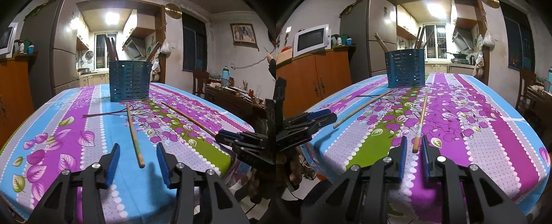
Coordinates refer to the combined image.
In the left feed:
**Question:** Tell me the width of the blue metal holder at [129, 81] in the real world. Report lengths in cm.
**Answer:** About 13.7 cm across.

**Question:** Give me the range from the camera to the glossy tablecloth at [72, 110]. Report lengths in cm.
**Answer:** The camera is 28.4 cm from the glossy tablecloth at [72, 110].

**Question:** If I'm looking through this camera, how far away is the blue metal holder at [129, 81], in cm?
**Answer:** 33.4 cm or so.

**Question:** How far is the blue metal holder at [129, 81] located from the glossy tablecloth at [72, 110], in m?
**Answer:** They're about 0.205 m apart.

